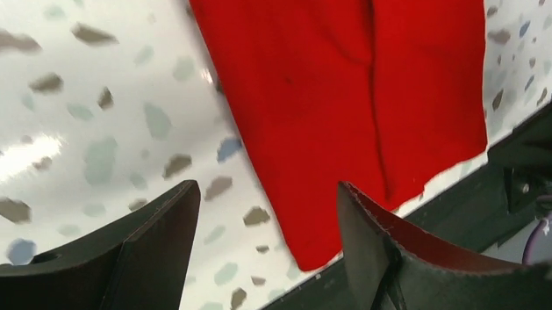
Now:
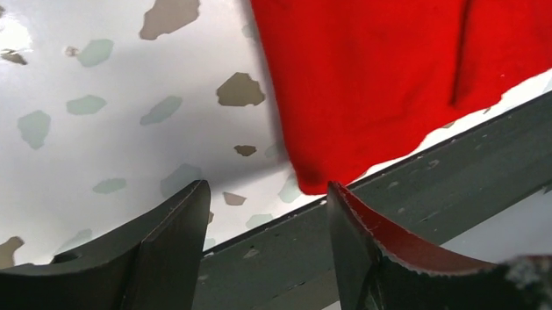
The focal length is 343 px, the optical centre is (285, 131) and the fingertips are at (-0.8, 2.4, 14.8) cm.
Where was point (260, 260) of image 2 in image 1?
out of view
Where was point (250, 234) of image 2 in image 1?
[271, 304]
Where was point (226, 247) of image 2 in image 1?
out of view
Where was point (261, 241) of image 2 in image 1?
[280, 309]
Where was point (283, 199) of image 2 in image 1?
[290, 278]
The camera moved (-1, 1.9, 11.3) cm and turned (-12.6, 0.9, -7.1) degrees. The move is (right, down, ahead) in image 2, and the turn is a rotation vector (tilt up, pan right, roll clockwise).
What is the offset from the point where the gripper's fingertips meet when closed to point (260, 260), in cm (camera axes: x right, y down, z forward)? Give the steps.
Same point in image 1: out of view, so can't triangulate
Depth by eye ~ 19.2 cm
Right of the camera = (x - centre x) * depth / focal length = (260 - 285) * 19.2 / 343 = -1.4 cm
Down from the camera = (y - centre y) * depth / focal length = (260 - 131) * 19.2 / 343 = 7.2 cm
Offset = (right, down, depth) - fingertips = (-1.4, 7.2, 19.2) - (-0.8, 2.4, 14.8) = (-0.6, 4.8, 4.4) cm
Is that point where the fingertips would close? no
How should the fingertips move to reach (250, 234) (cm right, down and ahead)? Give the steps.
Same point in image 1: (271, 304)
Lens distortion: small, but there's too little parallax to triangulate reliably
Depth by eye ~ 18.1 cm
Right of the camera = (x - centre x) * depth / focal length = (250 - 285) * 18.1 / 343 = -1.8 cm
Down from the camera = (y - centre y) * depth / focal length = (234 - 131) * 18.1 / 343 = 5.4 cm
Offset = (right, down, depth) - fingertips = (-1.8, 5.4, 18.1) - (-0.8, 2.4, 14.8) = (-1.0, 3.0, 3.3) cm
Is that point where the fingertips would close? no
